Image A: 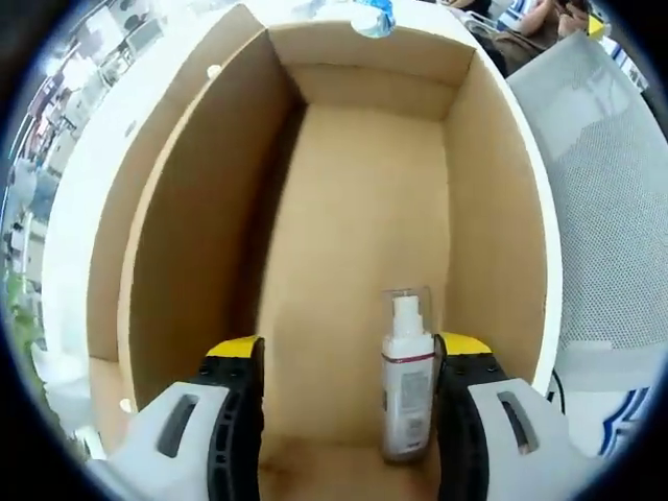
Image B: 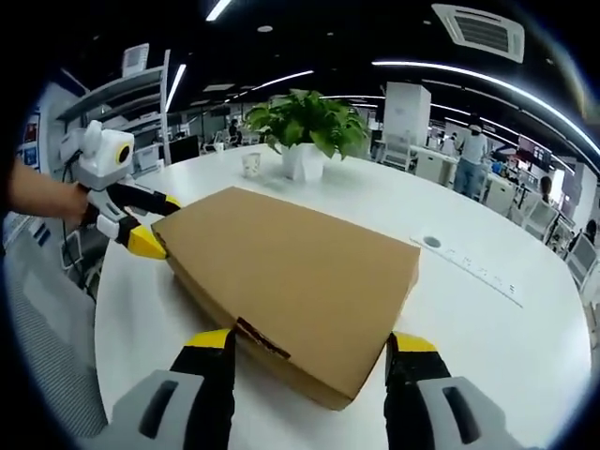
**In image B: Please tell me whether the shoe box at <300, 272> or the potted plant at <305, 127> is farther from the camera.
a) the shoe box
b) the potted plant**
b) the potted plant

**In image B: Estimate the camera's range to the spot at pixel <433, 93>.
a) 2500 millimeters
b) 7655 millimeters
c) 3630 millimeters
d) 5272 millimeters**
c) 3630 millimeters

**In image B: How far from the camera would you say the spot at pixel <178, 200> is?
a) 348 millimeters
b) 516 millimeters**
b) 516 millimeters

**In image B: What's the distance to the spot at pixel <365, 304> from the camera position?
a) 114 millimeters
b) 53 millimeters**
a) 114 millimeters

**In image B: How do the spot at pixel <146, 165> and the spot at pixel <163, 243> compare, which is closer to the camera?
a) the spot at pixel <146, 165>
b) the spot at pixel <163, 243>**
b) the spot at pixel <163, 243>

